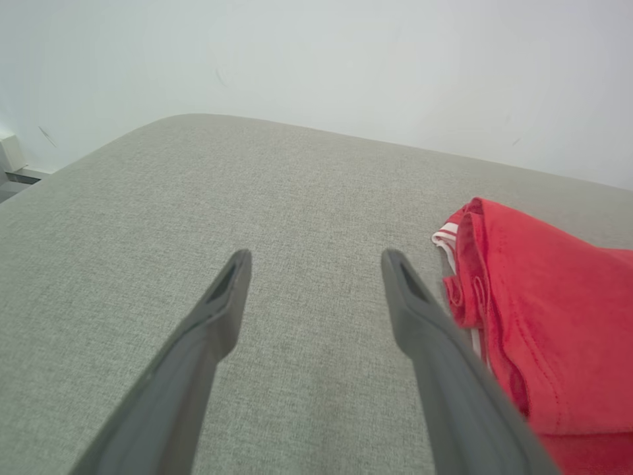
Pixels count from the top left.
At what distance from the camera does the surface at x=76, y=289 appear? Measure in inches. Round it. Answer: 8 in
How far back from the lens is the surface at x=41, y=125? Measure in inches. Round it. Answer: 29 in
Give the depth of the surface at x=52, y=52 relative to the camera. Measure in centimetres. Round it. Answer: 64 cm
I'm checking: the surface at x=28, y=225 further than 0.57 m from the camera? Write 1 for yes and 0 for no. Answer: 0
